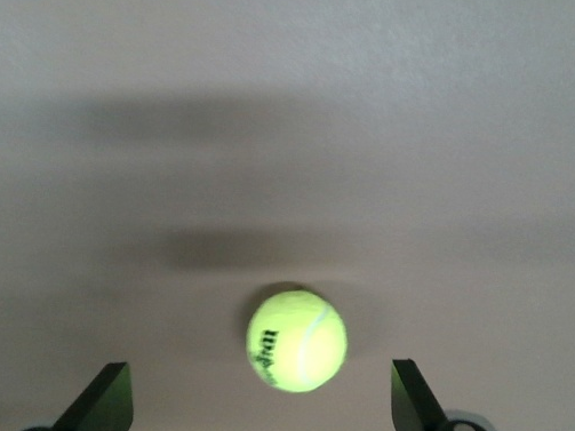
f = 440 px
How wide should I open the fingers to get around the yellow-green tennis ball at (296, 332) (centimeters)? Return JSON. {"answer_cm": 6.7}
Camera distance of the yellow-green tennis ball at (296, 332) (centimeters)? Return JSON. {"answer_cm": 28.4}
